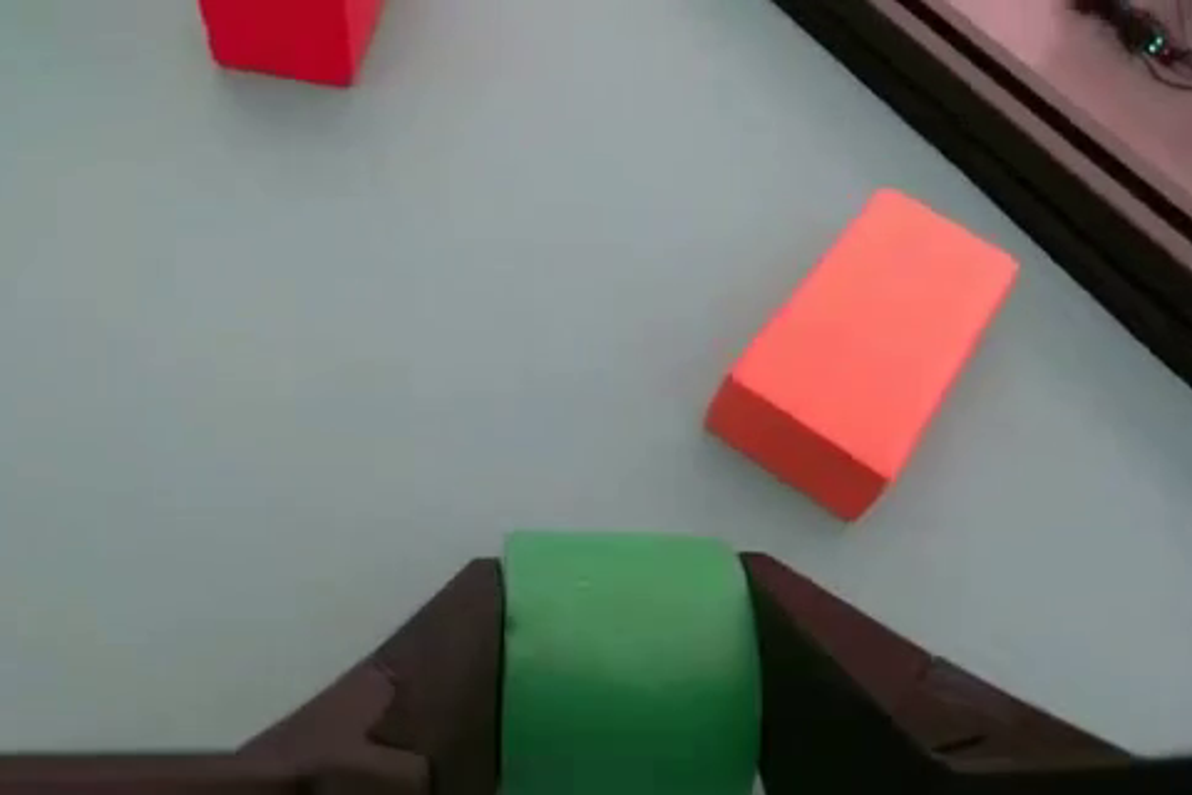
**Question:** Approaching the red block at pixel (862, 349) to sweep it over to the small green block at pixel (632, 672): come at it from the right or left, in camera terms?
**Answer:** right

**Question:** If the picture were rotated 270 degrees clockwise, would the red block at pixel (862, 349) appear above or below the small green block at pixel (632, 672)?
**Answer:** above

